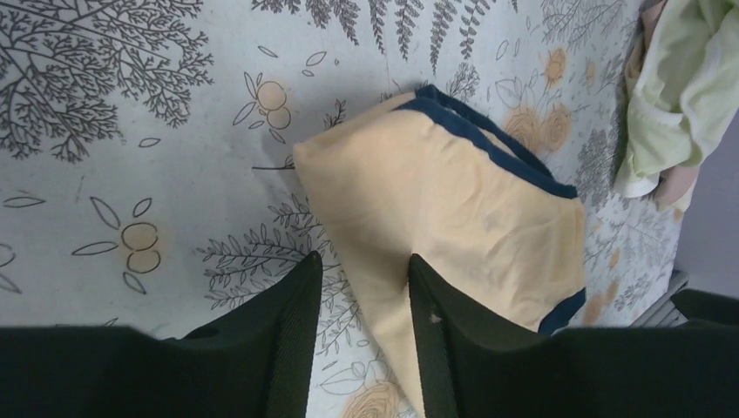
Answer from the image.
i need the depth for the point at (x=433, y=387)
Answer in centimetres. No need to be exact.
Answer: Seen from the camera, the point at (x=433, y=387) lies at a depth of 9 centimetres.
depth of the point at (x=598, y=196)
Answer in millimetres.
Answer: In this image, the depth of the point at (x=598, y=196) is roughly 301 millimetres.
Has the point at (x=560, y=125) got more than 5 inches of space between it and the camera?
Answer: yes
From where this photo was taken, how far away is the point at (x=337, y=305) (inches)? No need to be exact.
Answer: The point at (x=337, y=305) has a depth from the camera of 6 inches.
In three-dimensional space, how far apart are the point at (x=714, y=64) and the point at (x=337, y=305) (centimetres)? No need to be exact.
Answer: The point at (x=337, y=305) lies at a distance from the point at (x=714, y=64) of about 31 centimetres.
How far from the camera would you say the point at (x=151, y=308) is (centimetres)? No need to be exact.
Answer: Measured from the camera, the point at (x=151, y=308) is 12 centimetres away.
